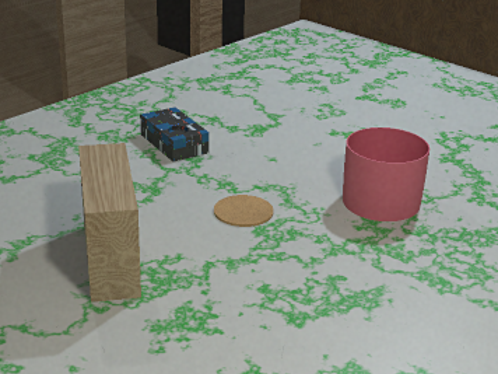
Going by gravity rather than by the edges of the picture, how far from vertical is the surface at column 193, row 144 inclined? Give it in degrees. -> About 0 degrees.
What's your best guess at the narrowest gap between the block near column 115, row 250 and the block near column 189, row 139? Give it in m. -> About 0.202 m.
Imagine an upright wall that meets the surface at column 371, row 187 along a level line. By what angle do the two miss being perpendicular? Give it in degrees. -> About 89 degrees.
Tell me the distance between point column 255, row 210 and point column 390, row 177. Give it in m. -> About 0.200 m.
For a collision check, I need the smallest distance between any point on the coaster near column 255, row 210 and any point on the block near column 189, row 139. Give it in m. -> About 0.147 m.
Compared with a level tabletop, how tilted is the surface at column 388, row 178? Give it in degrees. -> About 90 degrees.
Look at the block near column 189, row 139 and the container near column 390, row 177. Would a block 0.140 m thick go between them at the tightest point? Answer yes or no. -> Yes.
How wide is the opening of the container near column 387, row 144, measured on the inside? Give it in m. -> About 0.116 m.
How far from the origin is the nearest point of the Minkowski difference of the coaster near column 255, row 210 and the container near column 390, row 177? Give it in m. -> About 0.108 m.
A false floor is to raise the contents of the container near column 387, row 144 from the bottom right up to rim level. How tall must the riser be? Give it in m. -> About 0.091 m.
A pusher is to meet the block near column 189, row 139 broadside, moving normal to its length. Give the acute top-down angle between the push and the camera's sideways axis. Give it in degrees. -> About 33 degrees.
